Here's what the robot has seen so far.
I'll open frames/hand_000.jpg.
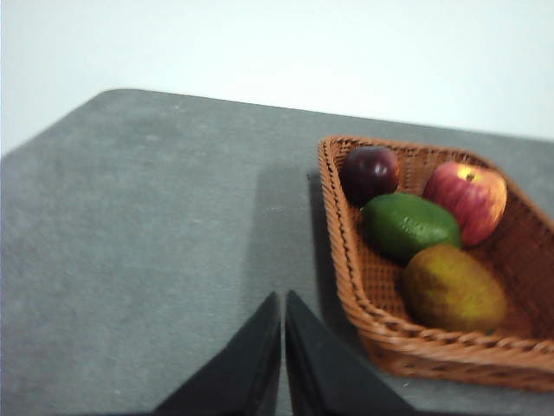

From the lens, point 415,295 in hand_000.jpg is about 28 cm away.
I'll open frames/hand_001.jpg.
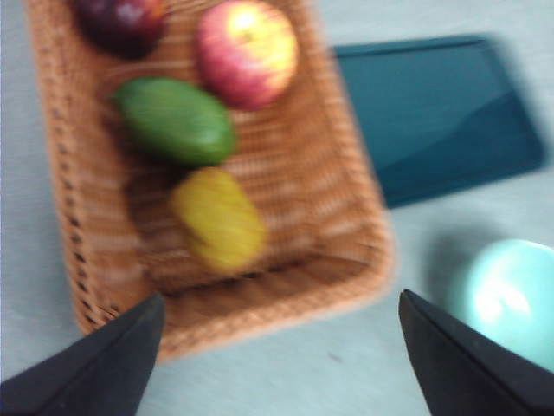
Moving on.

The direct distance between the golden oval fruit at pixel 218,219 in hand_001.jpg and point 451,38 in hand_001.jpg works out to 35 cm.
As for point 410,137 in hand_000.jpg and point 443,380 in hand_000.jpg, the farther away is point 410,137 in hand_000.jpg.
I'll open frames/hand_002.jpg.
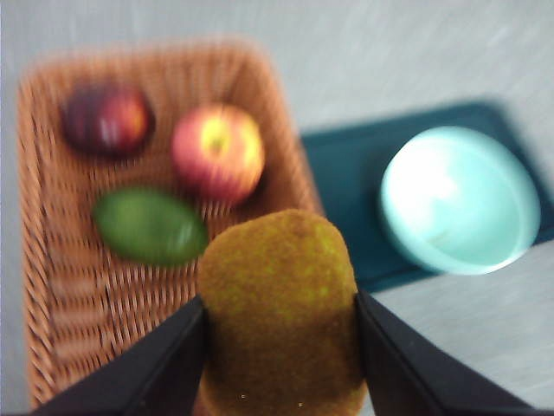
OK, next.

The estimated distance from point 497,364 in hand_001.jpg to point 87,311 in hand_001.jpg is 20 cm.
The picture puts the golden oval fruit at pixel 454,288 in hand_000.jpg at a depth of 25 cm.
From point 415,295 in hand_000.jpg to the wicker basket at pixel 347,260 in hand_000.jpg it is 6 cm.
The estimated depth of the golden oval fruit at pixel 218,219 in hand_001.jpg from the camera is 25 cm.
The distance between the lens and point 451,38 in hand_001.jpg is 43 cm.
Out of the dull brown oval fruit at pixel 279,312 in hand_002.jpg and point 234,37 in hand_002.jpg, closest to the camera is the dull brown oval fruit at pixel 279,312 in hand_002.jpg.
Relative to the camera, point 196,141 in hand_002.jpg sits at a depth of 28 cm.
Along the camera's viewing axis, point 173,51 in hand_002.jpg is 32 cm out.
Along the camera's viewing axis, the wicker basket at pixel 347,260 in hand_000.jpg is 25 cm out.
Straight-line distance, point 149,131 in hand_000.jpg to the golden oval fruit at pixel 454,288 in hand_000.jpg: 45 cm.
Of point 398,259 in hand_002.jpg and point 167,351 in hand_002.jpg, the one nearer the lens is point 167,351 in hand_002.jpg.
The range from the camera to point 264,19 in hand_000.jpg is 64 cm.
